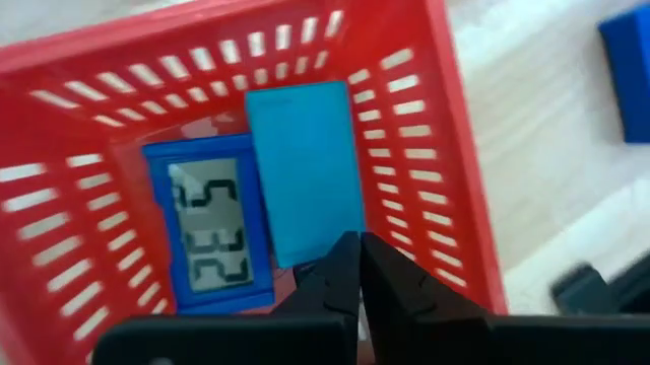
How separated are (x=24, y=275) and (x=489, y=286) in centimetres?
11.1

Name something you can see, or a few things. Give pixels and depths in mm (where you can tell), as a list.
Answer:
- grey number display (207, 228): 113 mm
- red mesh basket (437, 152)
- teal block (304, 173)

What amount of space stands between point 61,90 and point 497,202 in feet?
0.526

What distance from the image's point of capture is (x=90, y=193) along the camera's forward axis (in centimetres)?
9.8

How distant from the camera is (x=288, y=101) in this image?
0.310ft

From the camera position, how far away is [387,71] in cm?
9.5

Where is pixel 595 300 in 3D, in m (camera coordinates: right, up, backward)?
(0.135, -0.057, -0.164)

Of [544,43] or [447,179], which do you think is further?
[544,43]

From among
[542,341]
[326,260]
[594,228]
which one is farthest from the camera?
[594,228]

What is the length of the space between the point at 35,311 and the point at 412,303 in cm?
8.2

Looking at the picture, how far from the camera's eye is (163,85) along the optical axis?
89 millimetres

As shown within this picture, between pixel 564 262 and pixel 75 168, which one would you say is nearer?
pixel 75 168

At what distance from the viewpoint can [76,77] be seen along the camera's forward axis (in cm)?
7.1

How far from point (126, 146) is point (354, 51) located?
8.4cm

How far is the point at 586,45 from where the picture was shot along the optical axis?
14.3cm

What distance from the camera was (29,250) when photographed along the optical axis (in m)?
0.074

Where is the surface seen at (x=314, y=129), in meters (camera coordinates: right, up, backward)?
(-0.004, 0.017, -0.097)

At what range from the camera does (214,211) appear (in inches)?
4.43
